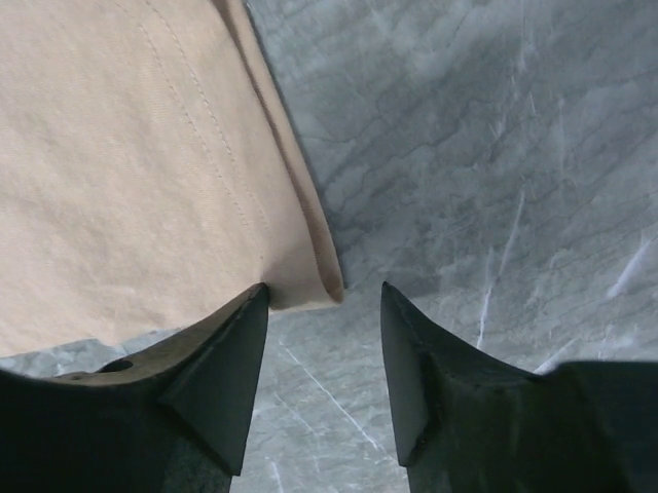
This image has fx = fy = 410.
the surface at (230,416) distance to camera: 10.0 centimetres
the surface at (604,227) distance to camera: 13.1 centimetres
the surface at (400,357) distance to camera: 10.1 centimetres
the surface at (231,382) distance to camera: 10.1 centimetres
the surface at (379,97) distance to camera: 11.4 centimetres
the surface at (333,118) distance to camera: 11.8 centimetres
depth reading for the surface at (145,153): 12.7 centimetres
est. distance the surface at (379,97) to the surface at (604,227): 8.5 centimetres
